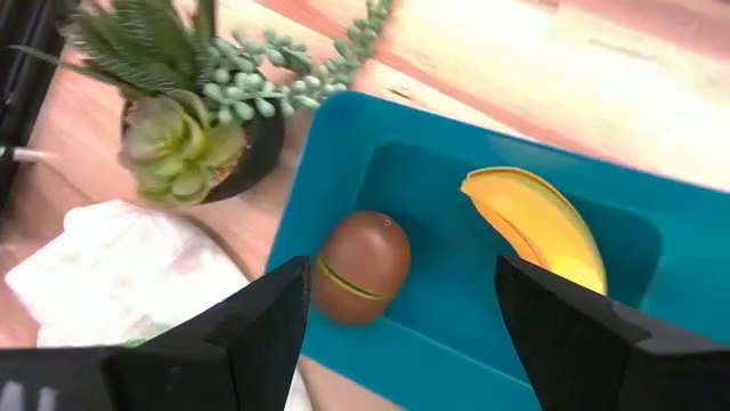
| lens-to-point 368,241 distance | 192 mm. |
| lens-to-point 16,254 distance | 358 mm. |
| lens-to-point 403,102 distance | 231 mm. |
